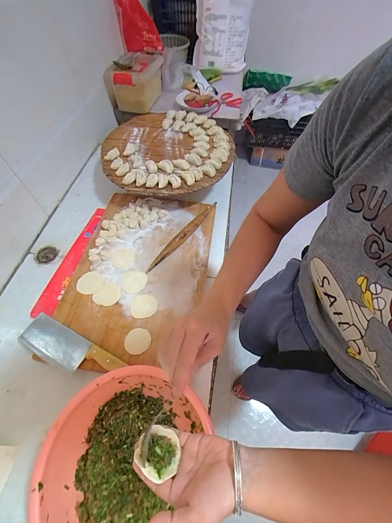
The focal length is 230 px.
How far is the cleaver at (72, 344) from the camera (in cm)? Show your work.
Edges: (31, 322), (111, 371)
Actual size: about 21.8 cm
Size in pixels = sqrt((111 - 31)^2 + (371 - 322)^2) = 94 px
Distance = focal length * actual size / size in pixels = 230 * 21.8 / 94 = 53.3 cm
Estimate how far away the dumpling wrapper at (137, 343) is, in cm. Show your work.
Edges: (137, 328), (137, 355)
Actual size: about 6.4 cm
Size in pixels = 355 - 328 = 27 px
Distance = focal length * actual size / size in pixels = 230 * 6.4 / 27 = 54.5 cm
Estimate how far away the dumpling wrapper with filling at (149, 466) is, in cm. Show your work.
Edges: (157, 424), (157, 484)
Actual size: about 7.9 cm
Size in pixels = 484 - 424 = 60 px
Distance = focal length * actual size / size in pixels = 230 * 7.9 / 60 = 30.3 cm
